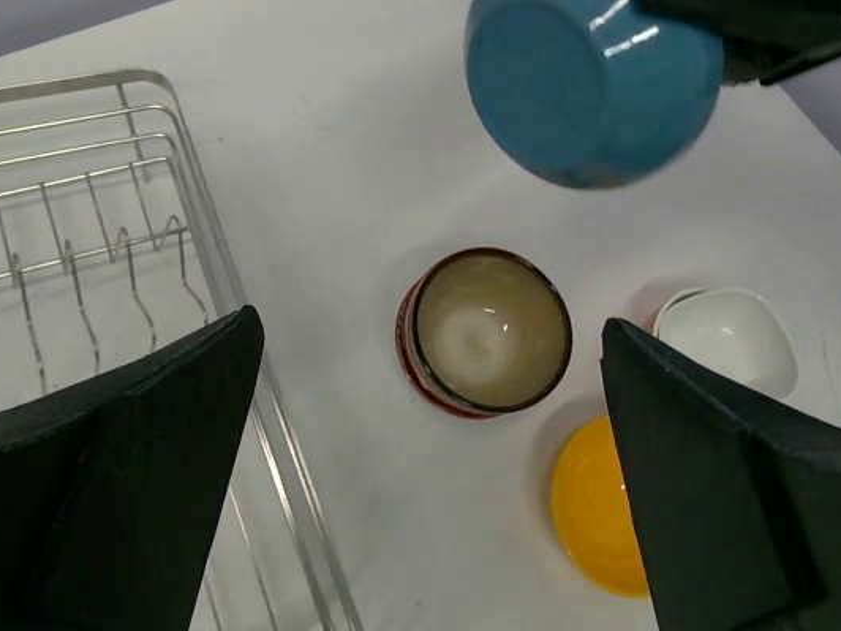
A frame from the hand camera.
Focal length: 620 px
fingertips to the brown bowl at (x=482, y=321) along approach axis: 7 in
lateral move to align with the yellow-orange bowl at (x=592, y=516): Right 4 in
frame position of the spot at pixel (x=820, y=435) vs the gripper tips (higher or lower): Lower
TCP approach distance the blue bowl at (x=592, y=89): 4 in
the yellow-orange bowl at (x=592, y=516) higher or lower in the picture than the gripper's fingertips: Lower
